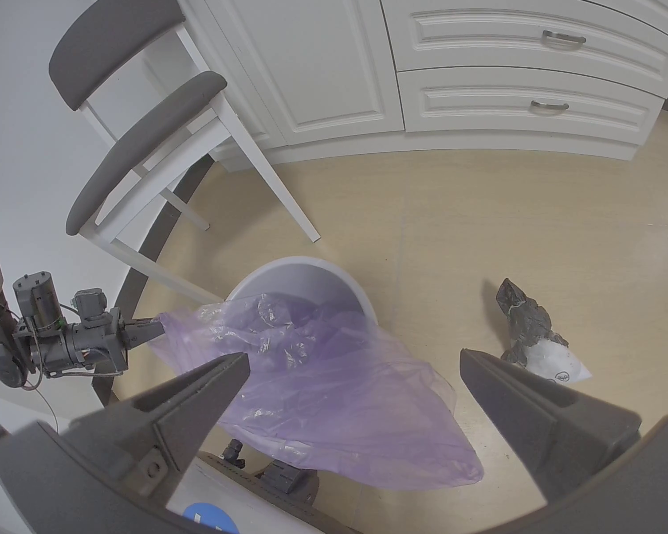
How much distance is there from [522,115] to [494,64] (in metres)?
0.168

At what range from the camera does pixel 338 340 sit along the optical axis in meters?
0.222

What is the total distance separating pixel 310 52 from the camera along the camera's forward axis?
0.413 m

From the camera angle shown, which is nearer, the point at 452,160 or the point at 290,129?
the point at 452,160

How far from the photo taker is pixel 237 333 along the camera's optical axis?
0.304 m

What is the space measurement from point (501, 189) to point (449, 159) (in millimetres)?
181

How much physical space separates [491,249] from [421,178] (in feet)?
0.914

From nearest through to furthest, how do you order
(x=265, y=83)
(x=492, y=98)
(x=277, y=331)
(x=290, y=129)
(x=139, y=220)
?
(x=277, y=331) < (x=492, y=98) < (x=265, y=83) < (x=290, y=129) < (x=139, y=220)

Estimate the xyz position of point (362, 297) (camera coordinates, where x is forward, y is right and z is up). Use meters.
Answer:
(0.250, 0.031, -0.033)

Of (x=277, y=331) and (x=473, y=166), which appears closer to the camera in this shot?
(x=277, y=331)

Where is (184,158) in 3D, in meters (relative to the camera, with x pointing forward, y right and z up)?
(0.311, -0.248, 0.170)

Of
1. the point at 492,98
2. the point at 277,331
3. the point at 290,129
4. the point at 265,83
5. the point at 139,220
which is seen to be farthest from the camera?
the point at 139,220

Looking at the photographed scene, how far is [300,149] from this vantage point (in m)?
0.748

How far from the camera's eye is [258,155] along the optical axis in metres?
0.370

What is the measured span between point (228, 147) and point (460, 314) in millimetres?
951

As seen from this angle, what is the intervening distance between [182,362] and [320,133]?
2.277ft

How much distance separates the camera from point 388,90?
1.539 ft

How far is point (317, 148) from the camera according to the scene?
731 millimetres

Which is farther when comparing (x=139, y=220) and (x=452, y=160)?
(x=139, y=220)

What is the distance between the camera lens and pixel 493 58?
0.305 m

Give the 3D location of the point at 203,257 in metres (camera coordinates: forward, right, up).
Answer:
(0.760, -0.468, 0.027)

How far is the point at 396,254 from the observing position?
51.9cm

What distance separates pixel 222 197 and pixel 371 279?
0.744 m
